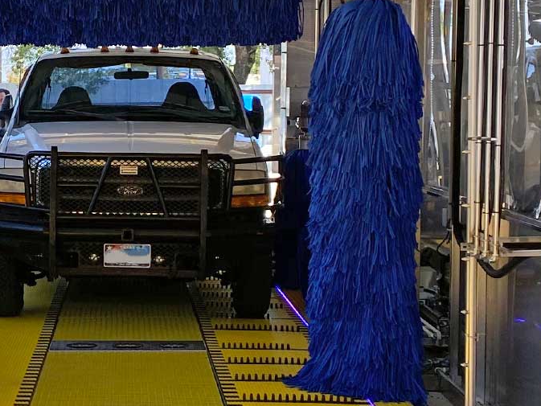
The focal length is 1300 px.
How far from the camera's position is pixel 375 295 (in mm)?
6112

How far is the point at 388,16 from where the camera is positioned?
5.90m

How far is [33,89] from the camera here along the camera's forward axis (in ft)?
30.5

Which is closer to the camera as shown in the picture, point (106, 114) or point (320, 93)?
point (320, 93)

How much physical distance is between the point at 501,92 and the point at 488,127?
0.14 meters

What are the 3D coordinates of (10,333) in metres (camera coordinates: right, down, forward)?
(-1.66, 0.83, 8.17)

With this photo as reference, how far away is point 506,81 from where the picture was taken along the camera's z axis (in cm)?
592

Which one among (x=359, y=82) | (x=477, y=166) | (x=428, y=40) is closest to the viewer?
(x=477, y=166)

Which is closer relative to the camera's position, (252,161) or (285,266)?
(252,161)

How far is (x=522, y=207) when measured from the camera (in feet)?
19.2

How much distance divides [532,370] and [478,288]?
2.77ft

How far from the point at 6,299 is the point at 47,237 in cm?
77

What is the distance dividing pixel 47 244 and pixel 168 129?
1.16m

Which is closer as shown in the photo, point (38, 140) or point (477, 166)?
point (477, 166)

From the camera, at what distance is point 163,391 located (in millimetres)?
6573

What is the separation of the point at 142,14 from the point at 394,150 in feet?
7.95

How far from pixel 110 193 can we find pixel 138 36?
1.01 m

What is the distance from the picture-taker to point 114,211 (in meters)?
8.15

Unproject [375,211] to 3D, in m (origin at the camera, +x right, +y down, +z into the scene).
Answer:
(0.48, 0.04, 6.07)

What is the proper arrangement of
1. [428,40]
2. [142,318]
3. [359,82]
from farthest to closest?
1. [142,318]
2. [428,40]
3. [359,82]

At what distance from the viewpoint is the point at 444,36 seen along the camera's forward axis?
7.14 meters

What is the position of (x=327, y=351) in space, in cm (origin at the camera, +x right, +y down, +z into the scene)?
(28, 73, 643)

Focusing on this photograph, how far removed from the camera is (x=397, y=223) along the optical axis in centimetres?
612
